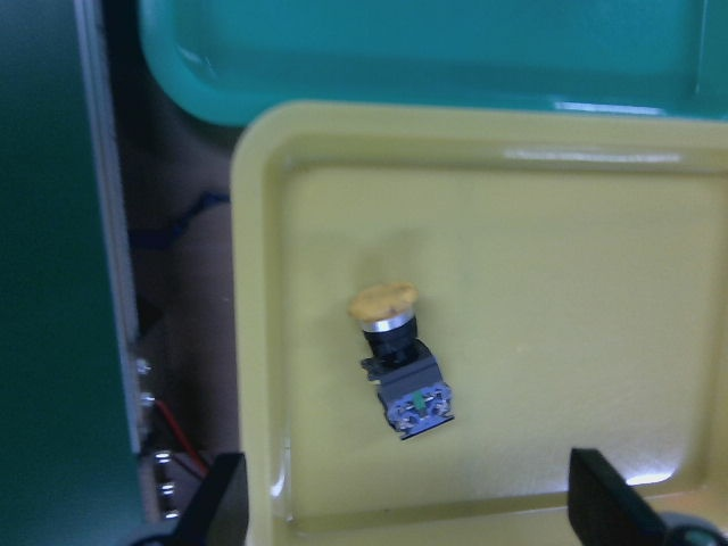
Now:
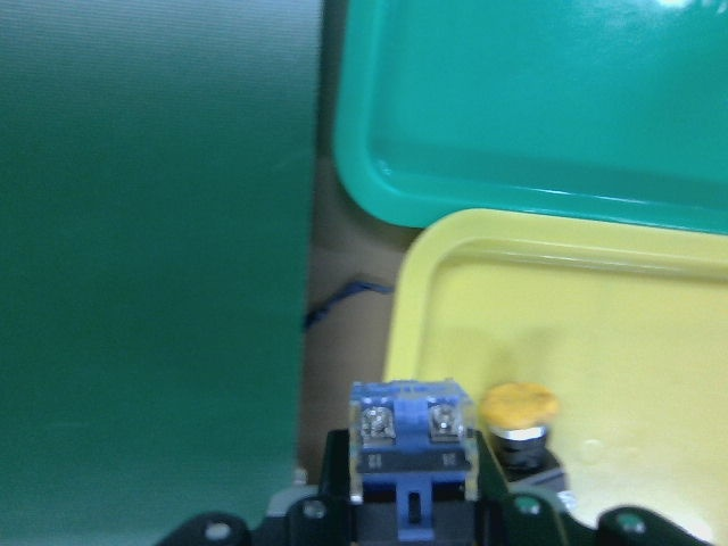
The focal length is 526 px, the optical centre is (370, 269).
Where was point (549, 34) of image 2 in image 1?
out of view
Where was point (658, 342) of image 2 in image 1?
[532, 235]
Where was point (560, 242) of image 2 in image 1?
[393, 130]
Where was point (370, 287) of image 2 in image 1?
[224, 198]
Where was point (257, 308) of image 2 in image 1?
[53, 195]
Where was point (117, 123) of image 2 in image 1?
out of view
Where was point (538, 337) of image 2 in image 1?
[405, 237]
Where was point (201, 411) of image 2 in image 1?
[13, 298]
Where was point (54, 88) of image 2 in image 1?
out of view
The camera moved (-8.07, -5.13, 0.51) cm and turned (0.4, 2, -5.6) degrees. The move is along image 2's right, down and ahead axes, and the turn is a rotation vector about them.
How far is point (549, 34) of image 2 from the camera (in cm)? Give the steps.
In image 1: out of view, so can't triangulate
Depth by eye ≈ 26.1 cm
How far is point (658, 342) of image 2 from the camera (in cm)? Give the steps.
In image 1: (532, 235)
Lens distortion: small
With the camera's turn undone = (532, 235) rotated by (-0.4, -2, 5.6) degrees = (514, 254)
Parallax in x = 514 - 658 = -144 px
Pixels from centre = 514 - 370 = 144 px
Depth = (focal length * move right - pixels from centre * move ahead) / parallax = (526 * (-8.07) - 144 * 0.51) / (-144) = (-4244.82 - 73.44) / (-144) = -4318.26 / (-144) = 30.0 cm
